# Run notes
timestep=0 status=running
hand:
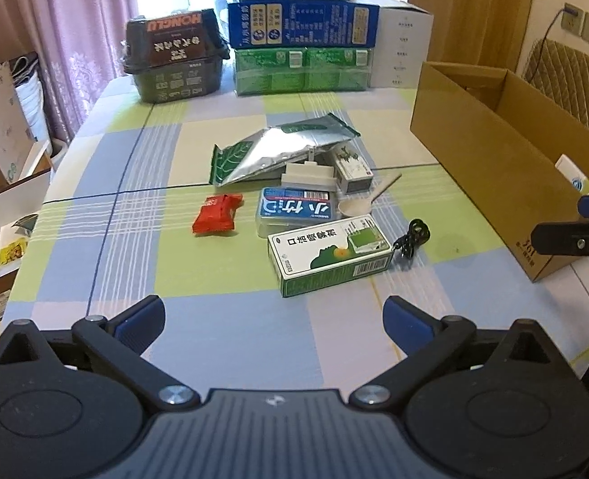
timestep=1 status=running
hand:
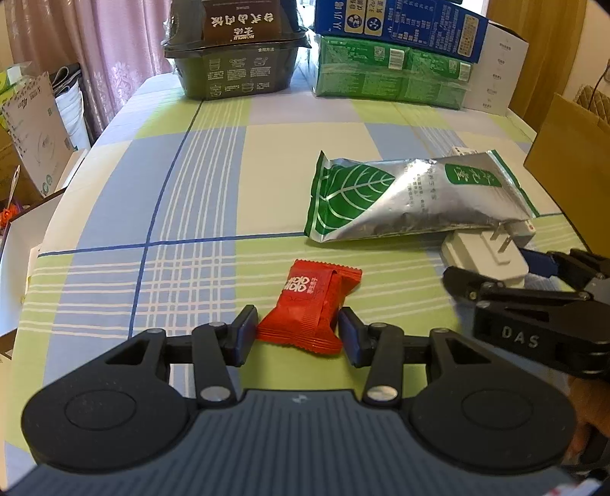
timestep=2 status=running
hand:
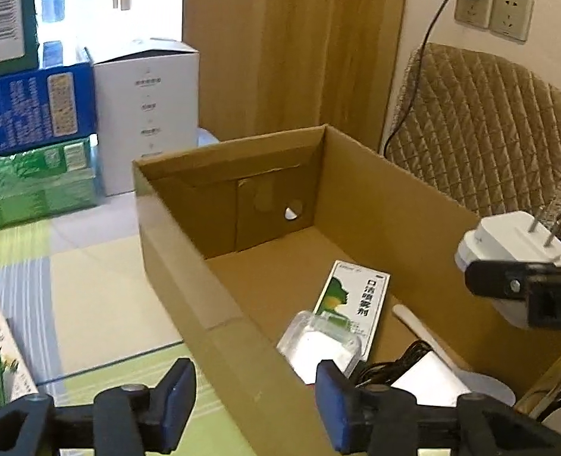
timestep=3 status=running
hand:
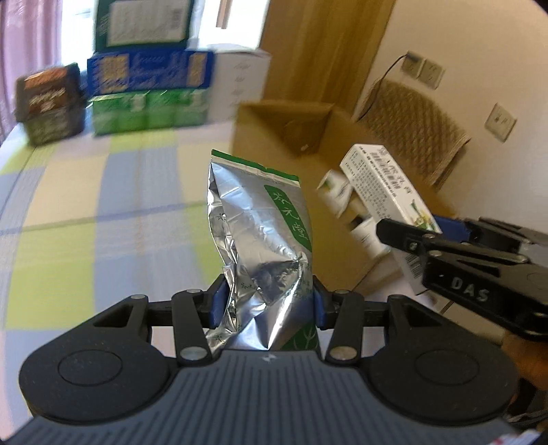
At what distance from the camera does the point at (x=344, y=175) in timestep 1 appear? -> 21.0 cm
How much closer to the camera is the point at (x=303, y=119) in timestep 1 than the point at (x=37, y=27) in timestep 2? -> 6.6 cm
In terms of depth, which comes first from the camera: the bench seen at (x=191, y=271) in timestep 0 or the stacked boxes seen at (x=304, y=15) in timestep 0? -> the bench
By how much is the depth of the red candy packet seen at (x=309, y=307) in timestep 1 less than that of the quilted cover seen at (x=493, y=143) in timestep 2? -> 57.3 cm
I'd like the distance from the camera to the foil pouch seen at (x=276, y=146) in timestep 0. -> 40.0 cm
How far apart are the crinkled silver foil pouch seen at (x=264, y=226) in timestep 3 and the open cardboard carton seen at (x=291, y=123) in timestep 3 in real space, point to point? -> 38.0 cm
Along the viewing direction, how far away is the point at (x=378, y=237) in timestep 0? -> 33.4 cm
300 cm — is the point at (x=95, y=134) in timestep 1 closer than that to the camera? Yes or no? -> yes
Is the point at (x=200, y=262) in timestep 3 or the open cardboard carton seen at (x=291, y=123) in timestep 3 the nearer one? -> the point at (x=200, y=262) in timestep 3
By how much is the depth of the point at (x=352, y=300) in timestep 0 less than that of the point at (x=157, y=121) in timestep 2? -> 21.9 cm
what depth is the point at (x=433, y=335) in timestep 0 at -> 9.7 cm
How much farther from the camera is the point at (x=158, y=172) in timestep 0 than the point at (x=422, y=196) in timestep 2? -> 6.4 cm
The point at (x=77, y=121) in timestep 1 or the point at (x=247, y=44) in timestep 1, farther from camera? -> the point at (x=77, y=121) in timestep 1
